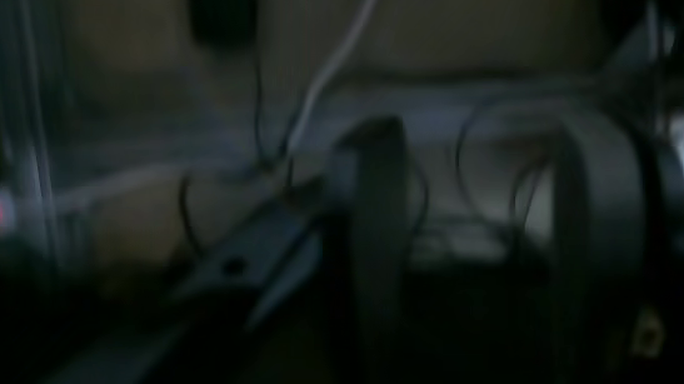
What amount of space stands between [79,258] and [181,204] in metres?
0.15

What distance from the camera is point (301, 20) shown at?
924mm

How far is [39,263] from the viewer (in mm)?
952

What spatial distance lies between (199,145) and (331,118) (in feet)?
0.58

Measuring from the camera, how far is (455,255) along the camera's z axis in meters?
0.89

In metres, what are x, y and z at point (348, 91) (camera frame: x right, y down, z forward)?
(0.013, -0.130, 0.909)

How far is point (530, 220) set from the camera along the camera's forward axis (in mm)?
858

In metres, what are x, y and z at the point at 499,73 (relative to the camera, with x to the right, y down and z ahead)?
(0.201, -0.152, 0.847)

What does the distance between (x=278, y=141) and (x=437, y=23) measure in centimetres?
26.0

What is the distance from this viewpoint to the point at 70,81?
1.00 metres

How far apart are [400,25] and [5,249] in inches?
22.25

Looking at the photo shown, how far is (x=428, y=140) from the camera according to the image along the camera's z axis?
0.88 meters

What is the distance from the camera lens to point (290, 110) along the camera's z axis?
0.94 metres

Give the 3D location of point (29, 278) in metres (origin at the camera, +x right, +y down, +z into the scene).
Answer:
(-0.378, 0.109, 0.953)

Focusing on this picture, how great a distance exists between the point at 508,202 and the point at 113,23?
568 millimetres

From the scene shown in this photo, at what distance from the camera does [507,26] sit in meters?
0.84

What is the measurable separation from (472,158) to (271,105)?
0.896ft

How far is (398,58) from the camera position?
0.89 meters
